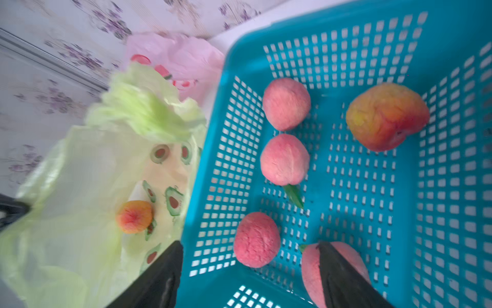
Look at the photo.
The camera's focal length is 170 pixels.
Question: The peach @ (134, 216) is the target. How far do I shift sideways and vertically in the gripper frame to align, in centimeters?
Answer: The gripper should go 24.0cm left and 18.4cm down.

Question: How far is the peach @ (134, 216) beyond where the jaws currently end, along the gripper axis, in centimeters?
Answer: Approximately 20.2cm.

